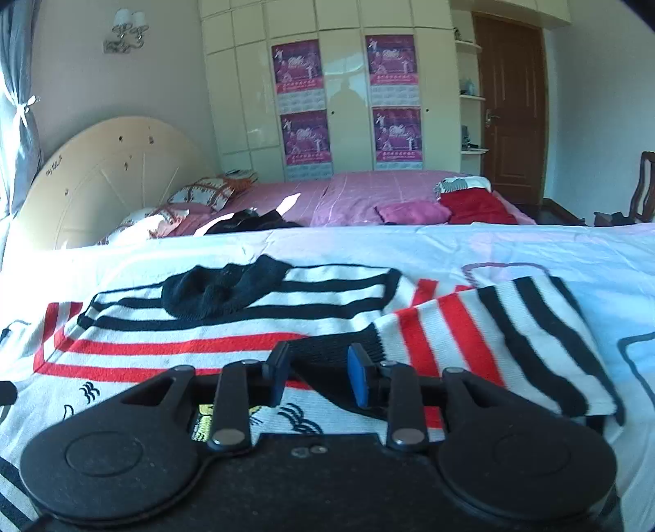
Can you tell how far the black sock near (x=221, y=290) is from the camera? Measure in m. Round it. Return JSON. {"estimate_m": 0.30}
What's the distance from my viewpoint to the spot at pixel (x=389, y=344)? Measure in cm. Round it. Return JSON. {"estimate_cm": 22}
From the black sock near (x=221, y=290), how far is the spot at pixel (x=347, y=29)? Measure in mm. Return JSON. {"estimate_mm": 2418}
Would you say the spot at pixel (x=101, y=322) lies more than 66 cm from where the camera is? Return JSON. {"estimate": false}
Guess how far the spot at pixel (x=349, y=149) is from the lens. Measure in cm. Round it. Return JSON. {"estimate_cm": 228}
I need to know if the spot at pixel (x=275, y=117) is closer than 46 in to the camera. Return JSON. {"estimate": false}
